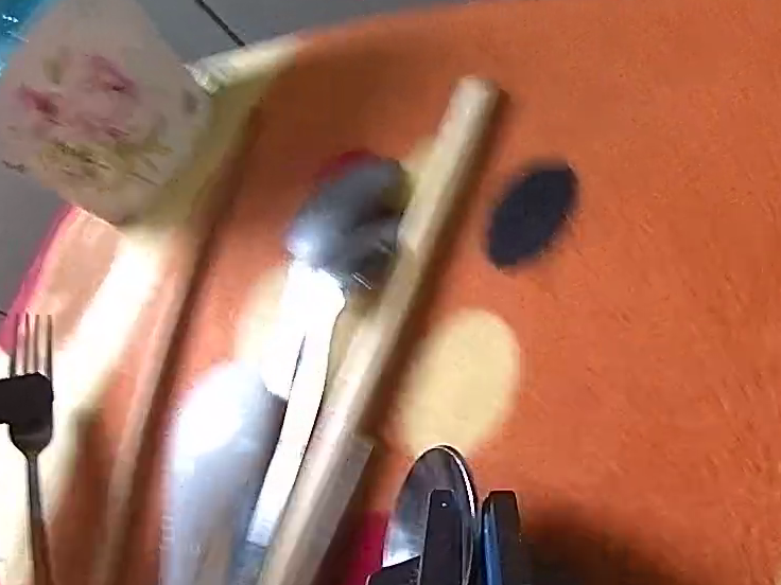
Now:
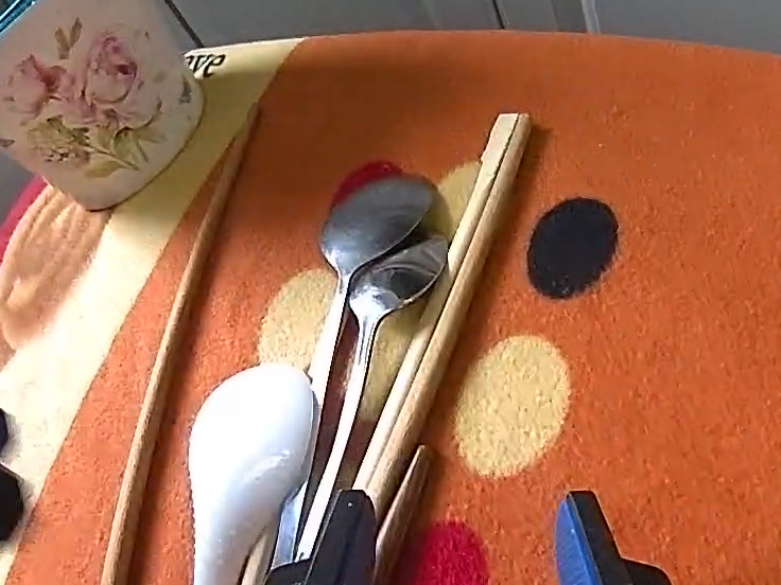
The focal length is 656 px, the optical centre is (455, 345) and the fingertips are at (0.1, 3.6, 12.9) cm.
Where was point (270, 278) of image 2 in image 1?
[254, 274]
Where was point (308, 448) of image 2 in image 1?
[268, 440]
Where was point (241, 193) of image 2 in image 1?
[237, 195]
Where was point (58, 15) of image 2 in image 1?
[49, 44]
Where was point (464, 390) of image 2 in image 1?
[412, 375]
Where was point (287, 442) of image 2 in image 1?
[249, 435]
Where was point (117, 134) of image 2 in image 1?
[120, 149]
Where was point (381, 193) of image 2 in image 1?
[351, 181]
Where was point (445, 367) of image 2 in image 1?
[395, 352]
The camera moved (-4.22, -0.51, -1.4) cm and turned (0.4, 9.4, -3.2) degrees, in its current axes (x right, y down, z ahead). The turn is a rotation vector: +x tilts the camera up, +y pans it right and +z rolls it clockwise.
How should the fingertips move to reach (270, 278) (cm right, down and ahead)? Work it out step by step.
Match in image 1: (254, 274)
Lens distortion: small
With the camera's turn undone = (254, 274) rotated by (-0.4, -9.4, 3.2) degrees = (134, 259)
Shift in x = 134 - 270 = -136 px
Pixels from centre = 134 - 455 = -321 px
Depth = (focal length · move right - pixels from centre · move ahead) / shift = (656 · (-4.22) - (-321) · (-1.4)) / (-136) = (-2768.32 - 449.4) / (-136) = -3217.72 / (-136) = 23.7 cm
Right of the camera ≈ -6.9 cm
Down from the camera ≈ -2.5 cm
Offset = (right, down, depth) - fingertips = (-6.9, -2.5, 23.7) - (0.1, 3.6, 12.9) = (-7.0, -6.1, 10.8) cm
Between the fingers? no
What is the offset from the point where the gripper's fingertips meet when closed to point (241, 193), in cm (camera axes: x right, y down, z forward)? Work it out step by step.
Match in image 1: (237, 195)
Lens distortion: small
With the camera's turn undone = (237, 195) rotated by (-0.4, -9.4, 3.2) degrees = (119, 173)
Shift in x = 119 - 241 = -122 px
Pixels from centre = 119 - 455 = -336 px
Depth = (focal length · move right - pixels from centre · move ahead) / shift = (656 · (-4.22) - (-336) · (-1.4)) / (-122) = (-2768.32 - 470.4) / (-122) = -3238.72 / (-122) = 26.5 cm
Right of the camera ≈ -9.2 cm
Down from the camera ≈ -6.6 cm
Offset = (right, down, depth) - fingertips = (-9.2, -6.6, 26.5) - (0.1, 3.6, 12.9) = (-9.3, -10.2, 13.6) cm
Between the fingers? no
